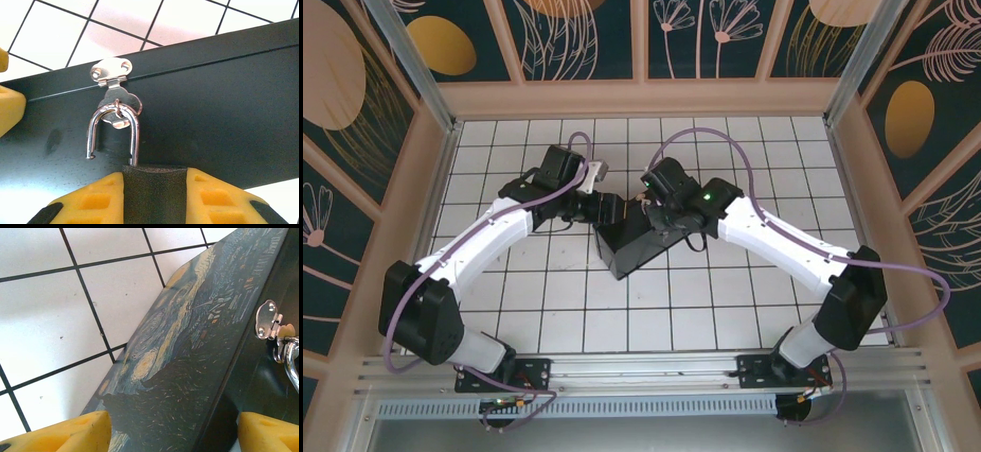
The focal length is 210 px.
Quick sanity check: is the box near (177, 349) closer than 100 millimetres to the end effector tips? Yes.
